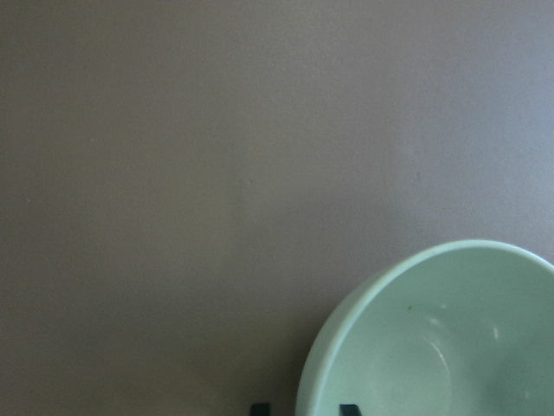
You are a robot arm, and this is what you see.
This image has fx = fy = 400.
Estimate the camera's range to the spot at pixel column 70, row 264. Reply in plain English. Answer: The spot at pixel column 70, row 264 is at a depth of 6.2 inches.
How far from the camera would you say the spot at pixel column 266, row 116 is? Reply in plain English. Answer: From the lens, the spot at pixel column 266, row 116 is about 7.4 inches away.
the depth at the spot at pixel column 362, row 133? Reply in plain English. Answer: The z-distance from the camera to the spot at pixel column 362, row 133 is 8.0 inches.
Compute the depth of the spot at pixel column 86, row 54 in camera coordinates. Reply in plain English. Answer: The spot at pixel column 86, row 54 lies at roughly 6.7 inches from the camera.
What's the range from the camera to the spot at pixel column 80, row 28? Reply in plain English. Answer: Judging by eye, the spot at pixel column 80, row 28 is 6.7 inches from the camera.
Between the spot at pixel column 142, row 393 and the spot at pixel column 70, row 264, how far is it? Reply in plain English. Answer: As the crow flies, the spot at pixel column 70, row 264 to the spot at pixel column 142, row 393 is 2.3 inches.
